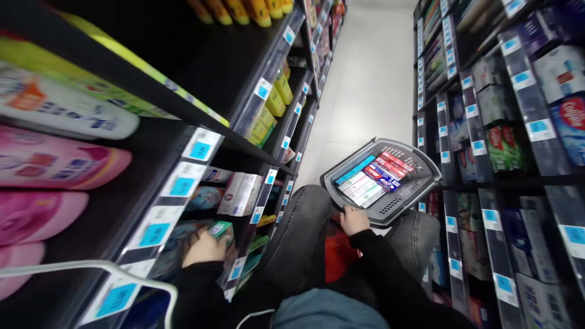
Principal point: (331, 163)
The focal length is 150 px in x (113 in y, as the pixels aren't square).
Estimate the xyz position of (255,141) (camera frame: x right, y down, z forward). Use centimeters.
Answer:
(-31.7, -12.2, 61.3)

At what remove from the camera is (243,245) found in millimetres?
526

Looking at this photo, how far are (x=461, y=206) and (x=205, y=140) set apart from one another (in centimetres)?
92.9

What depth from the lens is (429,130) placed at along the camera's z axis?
994 millimetres

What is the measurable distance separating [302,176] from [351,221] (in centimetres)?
68.4

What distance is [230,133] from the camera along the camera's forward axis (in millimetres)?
365

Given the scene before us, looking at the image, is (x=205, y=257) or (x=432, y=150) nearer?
(x=205, y=257)

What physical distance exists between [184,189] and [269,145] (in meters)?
0.439

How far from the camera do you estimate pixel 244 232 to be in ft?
1.753

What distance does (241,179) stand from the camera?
0.540m

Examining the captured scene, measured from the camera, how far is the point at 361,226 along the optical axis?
384 mm

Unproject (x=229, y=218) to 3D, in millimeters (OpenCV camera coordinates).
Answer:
(-376, 272, 542)

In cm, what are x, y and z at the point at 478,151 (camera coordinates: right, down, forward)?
(58.1, -6.4, 58.3)

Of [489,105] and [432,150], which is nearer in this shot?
[489,105]

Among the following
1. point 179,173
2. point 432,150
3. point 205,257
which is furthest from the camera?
point 432,150

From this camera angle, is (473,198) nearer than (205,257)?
No

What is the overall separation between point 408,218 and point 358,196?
333 millimetres

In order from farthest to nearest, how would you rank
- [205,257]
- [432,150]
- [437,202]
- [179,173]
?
[432,150] > [437,202] > [205,257] > [179,173]

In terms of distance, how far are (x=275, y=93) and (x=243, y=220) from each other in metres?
0.668

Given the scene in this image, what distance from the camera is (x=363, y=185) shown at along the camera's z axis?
841 millimetres

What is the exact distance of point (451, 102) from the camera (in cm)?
83.4

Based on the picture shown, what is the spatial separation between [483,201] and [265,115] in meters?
0.939

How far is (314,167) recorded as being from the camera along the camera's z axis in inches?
42.57
